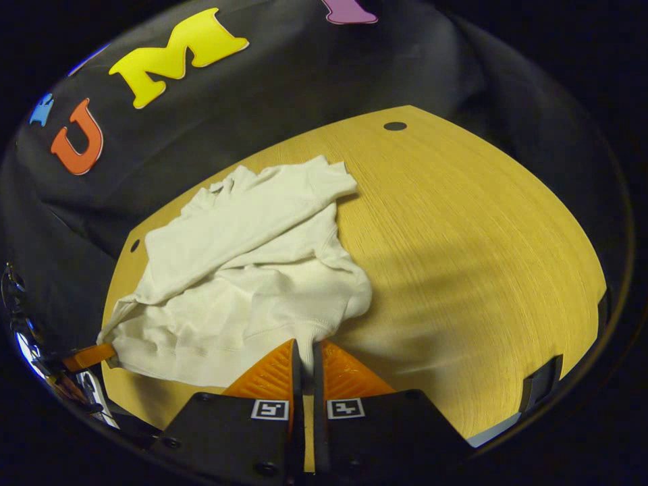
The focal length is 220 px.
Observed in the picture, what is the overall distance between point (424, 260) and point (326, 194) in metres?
0.162

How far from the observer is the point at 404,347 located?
169mm

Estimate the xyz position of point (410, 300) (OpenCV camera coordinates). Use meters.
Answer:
(0.086, 0.064, 0.197)

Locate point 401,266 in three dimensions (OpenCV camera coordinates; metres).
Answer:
(0.084, 0.028, 0.222)

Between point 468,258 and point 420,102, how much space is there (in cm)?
59.2

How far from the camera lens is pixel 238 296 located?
24.4cm

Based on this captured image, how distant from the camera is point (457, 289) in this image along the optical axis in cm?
18.5

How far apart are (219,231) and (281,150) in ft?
1.026

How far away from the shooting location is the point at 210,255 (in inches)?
11.62

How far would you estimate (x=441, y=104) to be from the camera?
47.3cm

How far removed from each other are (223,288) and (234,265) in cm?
3.9

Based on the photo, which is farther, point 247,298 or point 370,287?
point 247,298

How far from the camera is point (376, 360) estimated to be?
0.555 feet

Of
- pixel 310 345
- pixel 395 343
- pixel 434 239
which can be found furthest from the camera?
pixel 434 239

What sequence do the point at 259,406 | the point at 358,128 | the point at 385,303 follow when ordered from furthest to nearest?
the point at 358,128 > the point at 385,303 > the point at 259,406

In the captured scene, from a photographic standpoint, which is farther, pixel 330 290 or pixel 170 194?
pixel 170 194

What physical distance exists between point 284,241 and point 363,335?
0.160m

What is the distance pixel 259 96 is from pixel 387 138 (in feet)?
1.112

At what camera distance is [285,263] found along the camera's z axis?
0.853ft

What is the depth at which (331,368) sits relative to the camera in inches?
3.94

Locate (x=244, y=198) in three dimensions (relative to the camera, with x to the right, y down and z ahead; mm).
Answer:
(-146, -94, 374)

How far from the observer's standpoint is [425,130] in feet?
1.245

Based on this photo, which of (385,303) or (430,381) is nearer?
(430,381)
